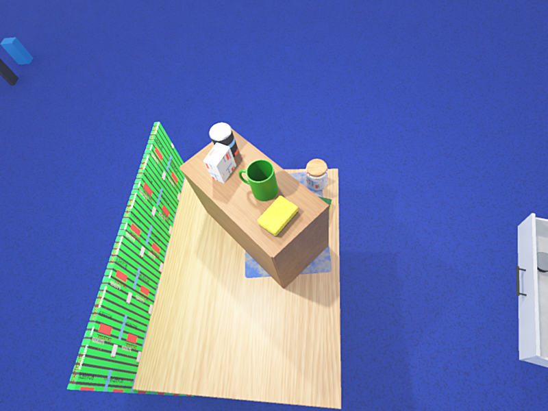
* **the sponge at (278, 216) depth (mm):** 1028
* **range the spot at (440, 352) to the mug at (261, 174) (mm):** 1292
* **distance from camera to the box at (220, 162) (mm):** 1080
* **the spot at (340, 238) or the can at (224, 137) farther away:** spot at (340, 238)
* **distance camera to the spot at (296, 210) (mm):** 1039
* **camera-to-mug at (261, 174) distance (mm):** 1103
* **the spot at (440, 352) z distance from camera (mm):** 1664
